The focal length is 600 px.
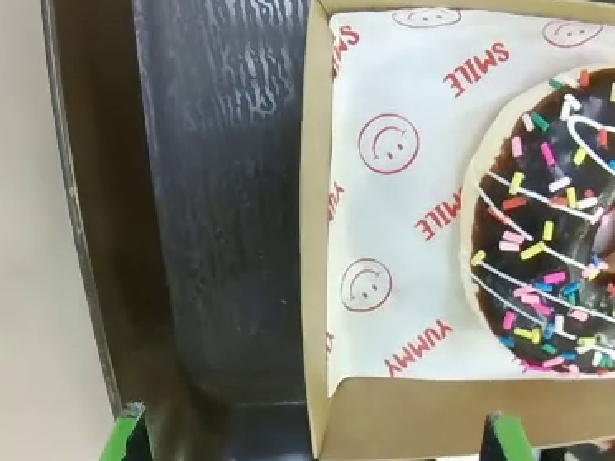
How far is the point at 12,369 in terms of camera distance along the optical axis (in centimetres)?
42.7

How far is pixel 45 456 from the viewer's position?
1.499ft

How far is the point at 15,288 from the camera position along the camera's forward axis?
405mm

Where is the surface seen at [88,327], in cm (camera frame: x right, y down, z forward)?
(-16.2, 7.1, 41.9)

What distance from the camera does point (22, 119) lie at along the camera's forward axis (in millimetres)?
366

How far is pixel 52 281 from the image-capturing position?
1.329 ft

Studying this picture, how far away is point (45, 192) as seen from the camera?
38.4 cm

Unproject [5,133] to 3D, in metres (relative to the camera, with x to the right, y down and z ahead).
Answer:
(-0.203, -0.068, 0.368)

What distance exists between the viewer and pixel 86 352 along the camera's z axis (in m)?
0.43

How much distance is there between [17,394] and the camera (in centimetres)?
43.5

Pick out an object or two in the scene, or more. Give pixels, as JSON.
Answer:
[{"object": "cardboard box", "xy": [397, 210]}, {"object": "sprinkled chocolate donut", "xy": [609, 240]}, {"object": "dark brown tray", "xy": [209, 103]}]
